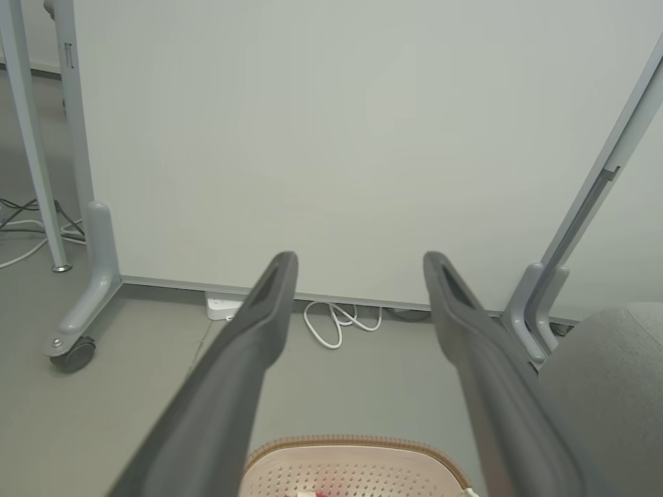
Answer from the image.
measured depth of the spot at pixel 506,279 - 31.3 in.
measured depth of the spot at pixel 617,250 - 29.8 in.
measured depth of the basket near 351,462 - 18.0 in.
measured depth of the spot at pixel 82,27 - 20.6 in.
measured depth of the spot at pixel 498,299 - 32.7 in.
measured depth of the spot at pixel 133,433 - 22.4 in.
